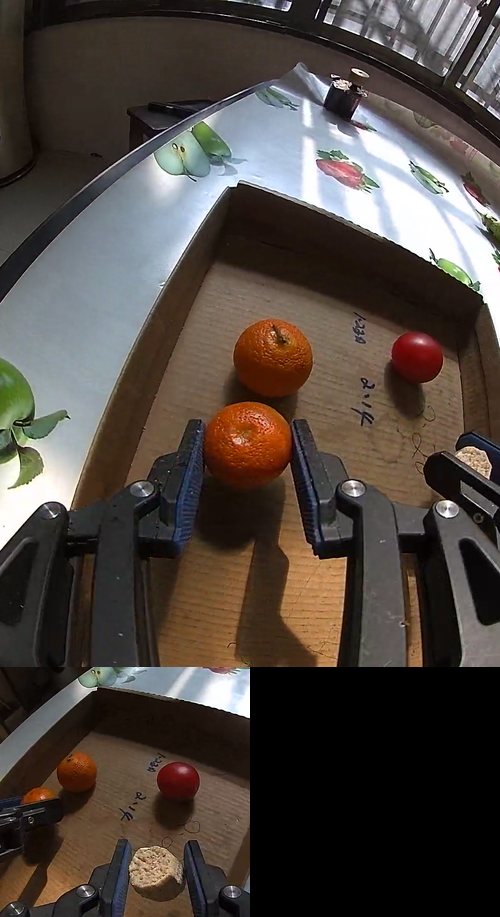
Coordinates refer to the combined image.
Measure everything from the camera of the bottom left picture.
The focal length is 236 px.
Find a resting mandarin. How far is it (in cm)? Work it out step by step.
Pixel: (77, 771)
Endpoints: (76, 751), (76, 793)
Size in pixels = 793 - 751 = 42 px
Real size ≈ 3.5 cm
Depth = focal length * real size / size in pixels = 236 * 3.5 / 42 = 19.7 cm
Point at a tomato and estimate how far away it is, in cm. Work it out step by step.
Pixel: (178, 780)
Endpoints: (157, 775), (199, 787)
Size in pixels = sqrt((199 - 157)^2 + (787 - 775)^2) = 44 px
Real size ≈ 3.3 cm
Depth = focal length * real size / size in pixels = 236 * 3.3 / 44 = 17.7 cm
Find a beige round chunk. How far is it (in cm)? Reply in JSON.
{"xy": [157, 878], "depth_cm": 9.7}
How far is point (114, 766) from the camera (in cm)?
21.6
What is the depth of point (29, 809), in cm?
14.3
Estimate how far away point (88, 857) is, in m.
0.167
